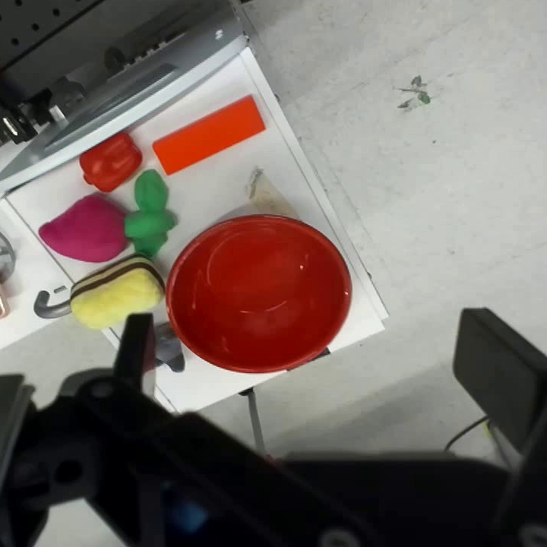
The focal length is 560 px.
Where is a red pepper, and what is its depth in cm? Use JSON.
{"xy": [112, 162], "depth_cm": 43.6}
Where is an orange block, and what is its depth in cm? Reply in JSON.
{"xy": [210, 135], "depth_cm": 45.0}
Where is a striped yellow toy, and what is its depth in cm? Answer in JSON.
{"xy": [117, 296], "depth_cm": 48.6}
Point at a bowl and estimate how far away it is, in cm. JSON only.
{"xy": [257, 292], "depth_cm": 53.5}
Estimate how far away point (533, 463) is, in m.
0.09
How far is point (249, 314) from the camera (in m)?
0.55
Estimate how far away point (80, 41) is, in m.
0.54
